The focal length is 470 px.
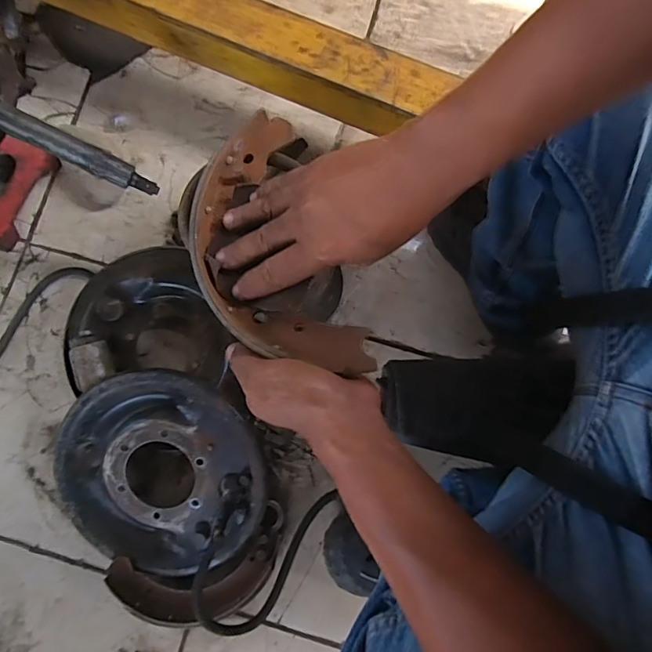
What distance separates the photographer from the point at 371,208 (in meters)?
0.28

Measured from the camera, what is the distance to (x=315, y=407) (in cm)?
29.2

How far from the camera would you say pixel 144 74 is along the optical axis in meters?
0.74

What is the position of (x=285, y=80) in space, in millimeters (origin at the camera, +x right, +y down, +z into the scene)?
(-51, -309, 588)

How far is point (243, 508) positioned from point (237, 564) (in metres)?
0.09

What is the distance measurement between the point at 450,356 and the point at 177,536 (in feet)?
1.46

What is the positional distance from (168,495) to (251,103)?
60.0cm

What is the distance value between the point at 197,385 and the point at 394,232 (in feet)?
1.19

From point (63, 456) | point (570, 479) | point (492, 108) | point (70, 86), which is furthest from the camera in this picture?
point (70, 86)

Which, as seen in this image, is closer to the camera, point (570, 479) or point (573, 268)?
point (570, 479)

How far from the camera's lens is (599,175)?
1.112 feet

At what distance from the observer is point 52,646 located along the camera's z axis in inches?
24.64

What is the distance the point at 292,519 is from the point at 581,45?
1.991 ft

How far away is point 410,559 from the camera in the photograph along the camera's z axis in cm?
25.3

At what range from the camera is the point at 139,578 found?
61.1 centimetres

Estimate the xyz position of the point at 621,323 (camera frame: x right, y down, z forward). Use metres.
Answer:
(0.224, -0.002, 0.355)

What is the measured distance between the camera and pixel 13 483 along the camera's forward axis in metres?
0.66

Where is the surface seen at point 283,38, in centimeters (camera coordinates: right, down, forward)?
(-5.2, -34.8, 56.7)

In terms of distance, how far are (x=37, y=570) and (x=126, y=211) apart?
0.52 m

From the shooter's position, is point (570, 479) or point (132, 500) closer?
point (570, 479)

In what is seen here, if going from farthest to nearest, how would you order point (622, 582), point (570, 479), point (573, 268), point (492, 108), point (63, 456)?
1. point (63, 456)
2. point (573, 268)
3. point (570, 479)
4. point (622, 582)
5. point (492, 108)

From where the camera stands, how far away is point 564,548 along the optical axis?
319mm

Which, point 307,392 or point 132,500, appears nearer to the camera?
point 307,392
